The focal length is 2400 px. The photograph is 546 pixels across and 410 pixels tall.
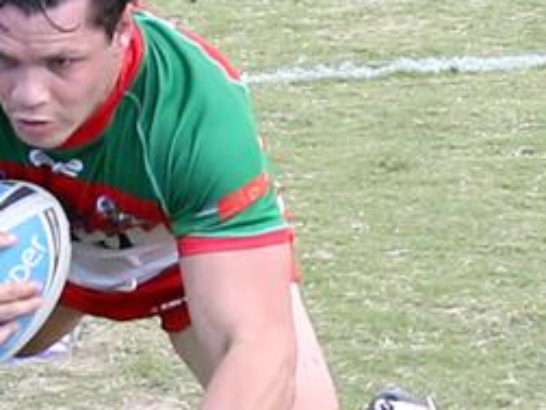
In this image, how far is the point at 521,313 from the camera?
5.94 m

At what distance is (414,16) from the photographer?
30.0 ft

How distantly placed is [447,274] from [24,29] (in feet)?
8.56

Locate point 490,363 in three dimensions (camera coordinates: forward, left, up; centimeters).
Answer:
(562, -51, -37)

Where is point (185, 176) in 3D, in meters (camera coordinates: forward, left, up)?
(4.07, 0.15, 0.05)

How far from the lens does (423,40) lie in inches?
345

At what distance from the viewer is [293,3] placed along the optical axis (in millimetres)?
9328

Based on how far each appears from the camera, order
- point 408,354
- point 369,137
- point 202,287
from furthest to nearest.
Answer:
1. point 369,137
2. point 408,354
3. point 202,287

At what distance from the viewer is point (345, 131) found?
760cm

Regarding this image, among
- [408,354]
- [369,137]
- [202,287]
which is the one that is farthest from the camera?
[369,137]

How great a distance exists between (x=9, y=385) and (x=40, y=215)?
144 centimetres

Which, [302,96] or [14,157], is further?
[302,96]

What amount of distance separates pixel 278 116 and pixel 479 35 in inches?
51.4

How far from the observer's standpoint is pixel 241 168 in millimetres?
4060

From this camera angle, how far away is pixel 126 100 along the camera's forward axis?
413 cm

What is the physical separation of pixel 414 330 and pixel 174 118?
6.15ft

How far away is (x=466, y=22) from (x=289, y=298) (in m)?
4.99

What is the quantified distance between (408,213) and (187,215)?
8.98 ft

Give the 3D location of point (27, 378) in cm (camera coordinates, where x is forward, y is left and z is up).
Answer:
(562, 58, -41)

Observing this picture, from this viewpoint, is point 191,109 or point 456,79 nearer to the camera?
point 191,109

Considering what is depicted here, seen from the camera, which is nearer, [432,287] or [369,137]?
[432,287]

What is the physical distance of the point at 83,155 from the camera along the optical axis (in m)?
4.22

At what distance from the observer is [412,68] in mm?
8368
